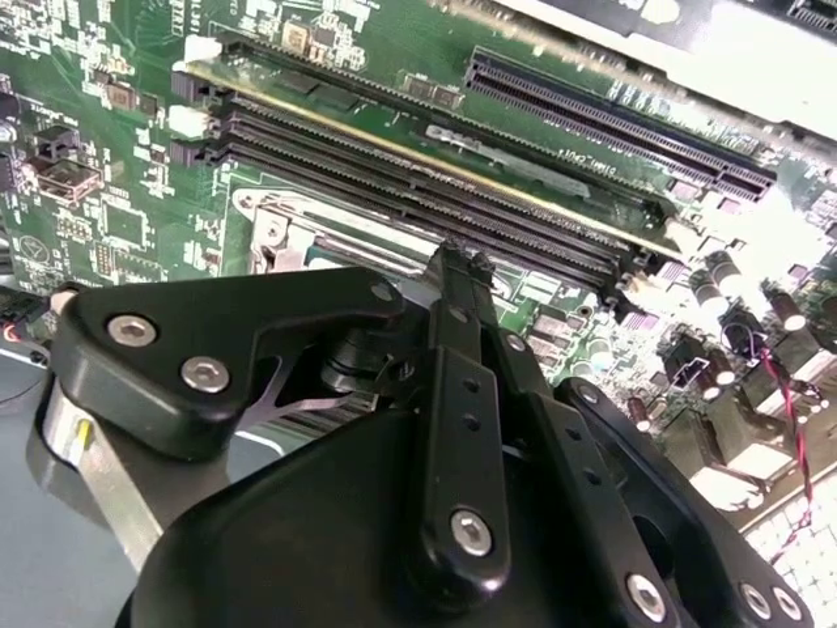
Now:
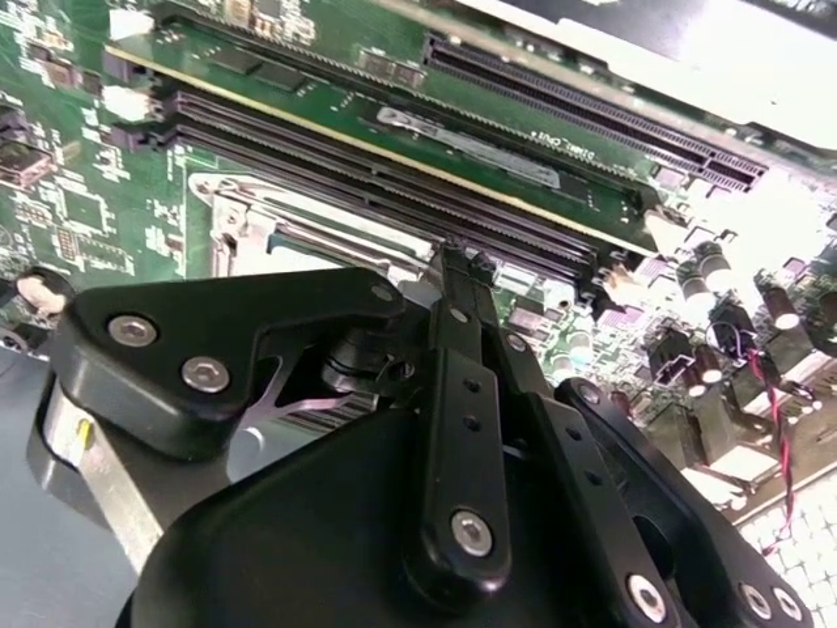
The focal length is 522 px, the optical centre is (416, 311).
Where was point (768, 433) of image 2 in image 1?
[779, 433]
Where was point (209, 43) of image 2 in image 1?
[268, 67]
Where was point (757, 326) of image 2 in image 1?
[766, 330]
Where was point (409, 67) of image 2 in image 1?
[450, 91]
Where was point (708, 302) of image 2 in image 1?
[720, 307]
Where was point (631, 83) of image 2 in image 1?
[683, 88]
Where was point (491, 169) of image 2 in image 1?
[528, 180]
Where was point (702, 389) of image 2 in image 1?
[717, 391]
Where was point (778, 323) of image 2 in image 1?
[787, 325]
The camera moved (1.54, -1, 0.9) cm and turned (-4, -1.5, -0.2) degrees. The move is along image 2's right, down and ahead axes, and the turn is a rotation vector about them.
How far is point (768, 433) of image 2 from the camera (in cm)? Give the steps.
In image 1: (779, 433)
Lens distortion: small
Without the rotation = (779, 433) rotated by (4, 1.5, 0.2) degrees = (794, 398)
Disparity in y = 398 − 433 = -35 px
Pixels from centre = 398 − 311 = 87 px
Depth = (focal length × move down − pixels from centre × move ahead) / disparity = (522 × (-1) − 87 × 0.9) / (-35) = (-522 − 78.3) / (-35) = -600.3 / (-35) = 17.2 cm
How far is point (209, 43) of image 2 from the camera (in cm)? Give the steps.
In image 1: (268, 67)
Lens distortion: small
Without the rotation = (268, 67) rotated by (4, 1.5, 0.2) degrees = (279, 22)
Disparity in x = 279 − 209 = 70 px
Pixels from centre = 279 − 416 = -137 px
Depth = (focal length × move right − pixels from centre × move ahead) / disparity = (522 × 1.54 − (-137) × 0.9) / 70 = (803.88 − (-123.3)) / 70 = 927.18 / 70 = 13.2 cm
